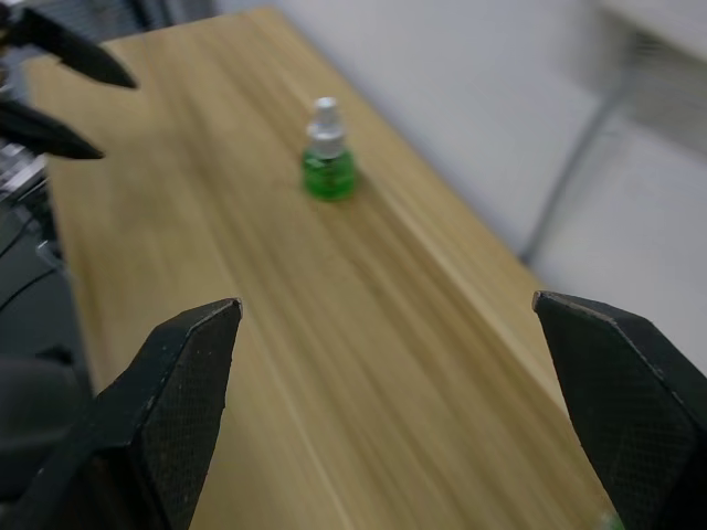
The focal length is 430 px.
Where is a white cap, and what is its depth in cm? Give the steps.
Location: (325, 129)
Opposite edges: (325, 97), (325, 158)
Size in pixels = 158 - 97 = 61 px
Physical size ≈ 4.4 cm
Distance = focal length × physical size / size in pixels = 430 × 4.4 / 61 = 31.0 cm
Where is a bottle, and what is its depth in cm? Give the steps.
Location: (327, 160)
Opposite edges: (323, 97), (331, 200)
Size in pixels = √((331 - 323)² + (200 - 97)²) = 103 px
Physical size ≈ 8.2 cm
Distance = focal length × physical size / size in pixels = 430 × 8.2 / 103 = 34.2 cm
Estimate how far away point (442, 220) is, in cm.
35.3
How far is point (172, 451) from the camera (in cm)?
6.5
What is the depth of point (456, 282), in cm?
31.7
